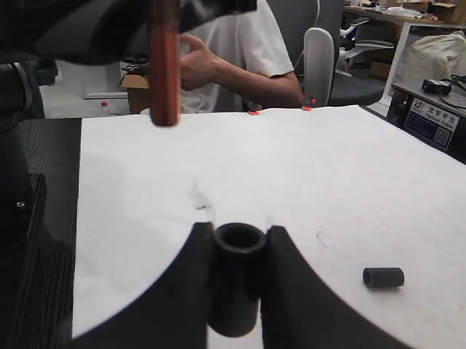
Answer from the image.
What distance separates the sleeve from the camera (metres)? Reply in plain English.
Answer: It's about 0.33 m away.
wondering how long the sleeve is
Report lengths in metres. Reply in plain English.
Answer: It comes to about 0.04 m.
